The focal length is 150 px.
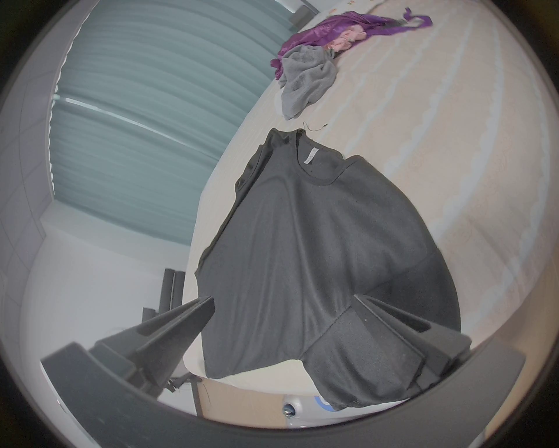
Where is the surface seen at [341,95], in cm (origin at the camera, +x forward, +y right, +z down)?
(22.9, 12.6, -25.5)

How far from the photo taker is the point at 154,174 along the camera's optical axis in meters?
1.418

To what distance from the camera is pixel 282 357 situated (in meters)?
0.158

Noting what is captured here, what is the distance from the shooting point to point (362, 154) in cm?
16.9

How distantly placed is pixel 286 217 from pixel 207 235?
20.59 inches

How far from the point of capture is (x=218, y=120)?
1.242 metres

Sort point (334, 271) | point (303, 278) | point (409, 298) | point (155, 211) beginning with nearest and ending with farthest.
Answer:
point (409, 298) → point (334, 271) → point (303, 278) → point (155, 211)

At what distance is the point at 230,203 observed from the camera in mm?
506

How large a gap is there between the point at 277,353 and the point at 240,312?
11.7cm

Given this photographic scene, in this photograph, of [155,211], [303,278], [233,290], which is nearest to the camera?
[303,278]

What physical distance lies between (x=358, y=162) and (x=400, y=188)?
5.8 centimetres

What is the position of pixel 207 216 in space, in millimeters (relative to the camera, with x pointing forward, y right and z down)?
(768, -384, -39)

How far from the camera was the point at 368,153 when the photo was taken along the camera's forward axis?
163 millimetres

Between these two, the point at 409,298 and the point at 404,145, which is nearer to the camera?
the point at 409,298

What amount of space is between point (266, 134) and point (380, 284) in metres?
0.519

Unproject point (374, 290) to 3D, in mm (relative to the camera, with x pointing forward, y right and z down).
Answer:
(112, 85, 58)

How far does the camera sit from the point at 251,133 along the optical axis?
634 mm

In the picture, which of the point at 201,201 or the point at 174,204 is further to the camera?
the point at 174,204

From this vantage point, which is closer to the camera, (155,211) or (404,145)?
(404,145)

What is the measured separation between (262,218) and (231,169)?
1.634 ft

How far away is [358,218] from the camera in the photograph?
14.7 cm

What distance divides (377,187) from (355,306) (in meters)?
0.116

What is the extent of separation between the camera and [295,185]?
0.253 meters
